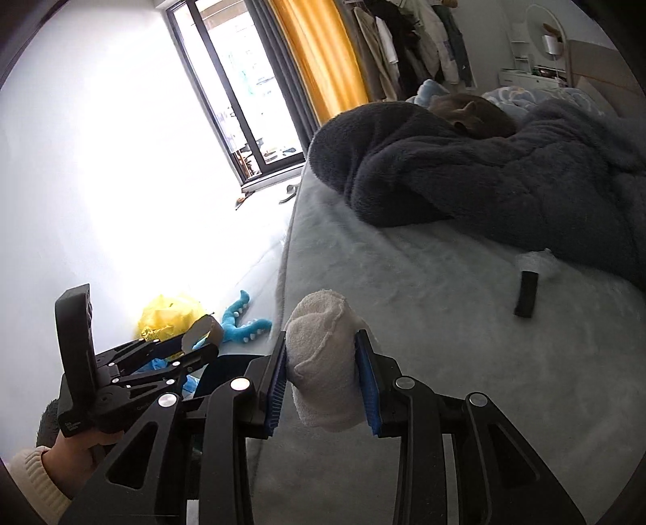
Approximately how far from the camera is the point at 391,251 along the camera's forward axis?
0.310 meters

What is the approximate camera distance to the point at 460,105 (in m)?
0.397

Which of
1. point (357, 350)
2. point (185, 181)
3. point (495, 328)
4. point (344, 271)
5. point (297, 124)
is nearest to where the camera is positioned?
point (357, 350)

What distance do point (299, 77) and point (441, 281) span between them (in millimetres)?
1864

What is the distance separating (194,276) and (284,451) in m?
1.424

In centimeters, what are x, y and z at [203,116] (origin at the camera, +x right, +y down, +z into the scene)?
(-107.9, -140.8, 172.0)

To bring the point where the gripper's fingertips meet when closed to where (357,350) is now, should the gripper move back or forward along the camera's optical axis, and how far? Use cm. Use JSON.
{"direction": "back", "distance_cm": 2.4}

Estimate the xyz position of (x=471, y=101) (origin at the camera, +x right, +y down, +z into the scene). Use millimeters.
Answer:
(347, -400, 397)

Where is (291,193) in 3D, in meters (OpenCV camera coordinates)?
(-0.237, -0.589, 1.788)

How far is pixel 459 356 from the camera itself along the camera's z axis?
0.178 meters

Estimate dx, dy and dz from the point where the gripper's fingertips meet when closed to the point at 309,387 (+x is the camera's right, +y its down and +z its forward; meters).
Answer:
(-0.007, 0.016, -0.024)

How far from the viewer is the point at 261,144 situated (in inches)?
84.39

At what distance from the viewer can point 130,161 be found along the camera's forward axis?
93.3cm

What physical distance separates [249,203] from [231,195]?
0.687 feet

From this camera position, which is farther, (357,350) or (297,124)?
(297,124)

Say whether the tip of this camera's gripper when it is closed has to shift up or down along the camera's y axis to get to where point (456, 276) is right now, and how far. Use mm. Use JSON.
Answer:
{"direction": "up", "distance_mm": 32}

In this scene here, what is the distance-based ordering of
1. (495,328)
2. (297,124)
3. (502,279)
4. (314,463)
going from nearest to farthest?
1. (314,463)
2. (495,328)
3. (502,279)
4. (297,124)

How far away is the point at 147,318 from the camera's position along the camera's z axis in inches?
34.87

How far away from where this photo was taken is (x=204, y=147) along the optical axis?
1703 millimetres

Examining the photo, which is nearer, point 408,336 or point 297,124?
point 408,336

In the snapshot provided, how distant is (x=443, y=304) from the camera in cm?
22.7

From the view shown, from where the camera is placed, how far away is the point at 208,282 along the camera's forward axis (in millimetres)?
1286

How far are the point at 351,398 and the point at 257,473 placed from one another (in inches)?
5.68

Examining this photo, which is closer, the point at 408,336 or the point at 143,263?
the point at 408,336

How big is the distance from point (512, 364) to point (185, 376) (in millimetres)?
277

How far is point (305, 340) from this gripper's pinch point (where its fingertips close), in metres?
0.022

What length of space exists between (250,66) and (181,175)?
1.230 m
